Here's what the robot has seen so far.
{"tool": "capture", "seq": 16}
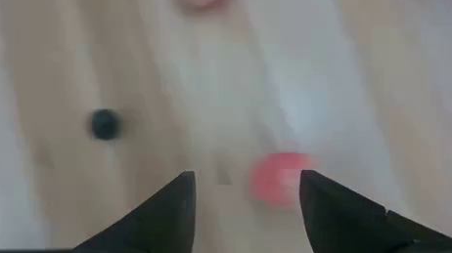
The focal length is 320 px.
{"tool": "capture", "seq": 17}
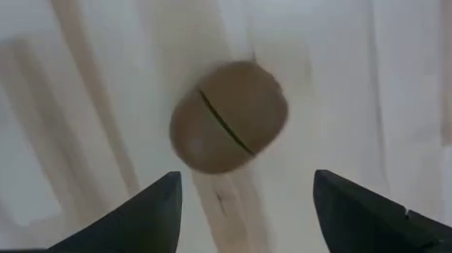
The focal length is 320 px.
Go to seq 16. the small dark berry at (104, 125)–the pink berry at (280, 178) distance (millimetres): 85
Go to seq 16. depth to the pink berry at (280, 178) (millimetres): 133
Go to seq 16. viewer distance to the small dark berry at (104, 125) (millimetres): 153
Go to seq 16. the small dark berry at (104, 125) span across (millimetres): 15
